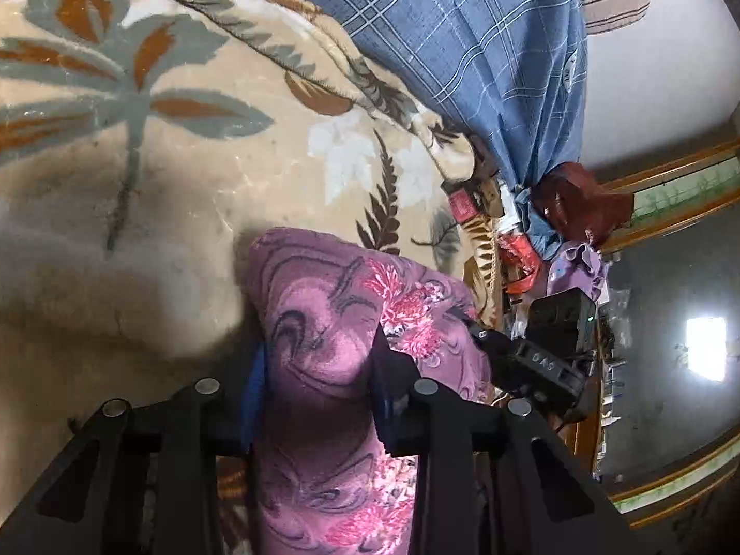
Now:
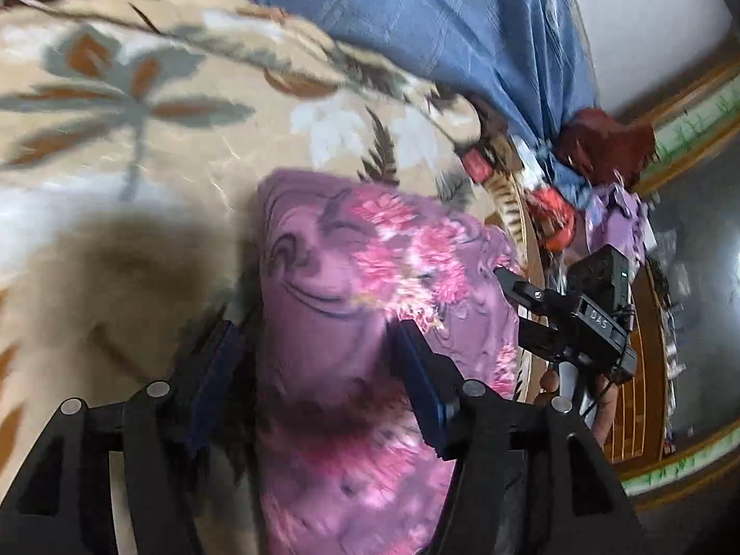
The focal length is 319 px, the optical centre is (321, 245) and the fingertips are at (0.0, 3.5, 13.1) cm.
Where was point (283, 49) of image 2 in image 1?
[308, 50]
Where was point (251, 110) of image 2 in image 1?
[268, 121]
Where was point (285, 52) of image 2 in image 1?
[311, 54]
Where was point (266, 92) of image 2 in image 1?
[286, 99]
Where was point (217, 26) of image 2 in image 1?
[245, 6]
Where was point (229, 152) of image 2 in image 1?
[242, 178]
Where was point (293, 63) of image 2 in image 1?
[317, 69]
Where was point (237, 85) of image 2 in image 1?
[256, 85]
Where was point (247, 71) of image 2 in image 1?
[268, 68]
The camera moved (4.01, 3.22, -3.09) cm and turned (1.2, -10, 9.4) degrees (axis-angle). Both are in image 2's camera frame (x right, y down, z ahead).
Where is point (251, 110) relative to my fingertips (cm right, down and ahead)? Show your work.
Match in image 1: (268, 121)
Lens distortion: small
Corrected for the turn = (268, 121) rotated by (-1.2, 10, -9.4) degrees = (306, 136)
Shift in x = 306 - 251 = 55 px
Pixels from centre = 306 - 321 = -15 px
Depth = (focal length * move right - pixels from centre * move ahead) / shift = (319 * 4.01 - (-15) * (-3.09)) / 55 = (1279.19 - 46.35) / 55 = 1232.84 / 55 = 22.4 cm
Right of the camera ~ -5.4 cm
Down from the camera ~ -10.3 cm
Offset = (right, down, depth) - fingertips = (-5.4, -10.3, 22.4) - (0.0, 3.5, 13.1) = (-5.4, -13.8, 9.3) cm
Between the fingers? no
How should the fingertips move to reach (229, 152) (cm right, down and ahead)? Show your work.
Match in image 1: (242, 178)
Lens distortion: small
Corrected for the turn = (242, 178) rotated by (-1.2, 10, -9.4) degrees = (290, 196)
Shift in x = 290 - 229 = 61 px
Pixels from centre = 290 - 321 = -31 px
Depth = (focal length * move right - pixels from centre * move ahead) / shift = (319 * 4.01 - (-31) * (-3.09)) / 61 = (1279.19 - 95.79) / 61 = 1183.4 / 61 = 19.4 cm
Right of the camera ~ -5.9 cm
Down from the camera ~ -6.0 cm
Offset = (right, down, depth) - fingertips = (-5.9, -6.0, 19.4) - (0.0, 3.5, 13.1) = (-5.9, -9.5, 6.3) cm
Between the fingers? no
